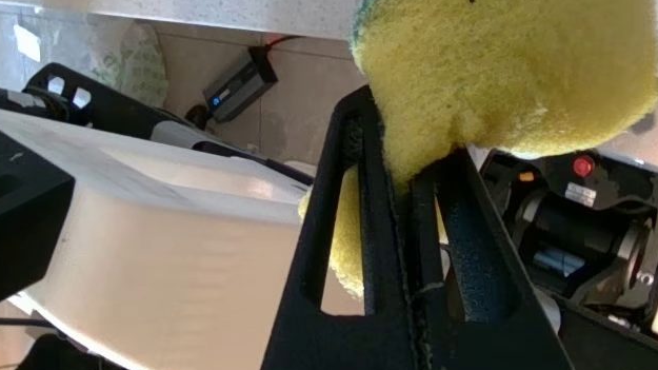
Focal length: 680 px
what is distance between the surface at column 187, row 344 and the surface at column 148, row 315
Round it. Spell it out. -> three centimetres
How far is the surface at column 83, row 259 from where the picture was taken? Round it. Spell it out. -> twenty-seven centimetres
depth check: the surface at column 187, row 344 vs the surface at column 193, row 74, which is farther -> the surface at column 193, row 74
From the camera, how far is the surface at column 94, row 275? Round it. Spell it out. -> twenty-seven centimetres
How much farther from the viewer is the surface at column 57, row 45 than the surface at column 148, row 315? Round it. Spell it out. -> two hundred centimetres
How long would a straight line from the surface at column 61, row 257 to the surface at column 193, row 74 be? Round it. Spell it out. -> one hundred seventy centimetres
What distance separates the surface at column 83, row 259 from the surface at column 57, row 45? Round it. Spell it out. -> two hundred twenty-four centimetres
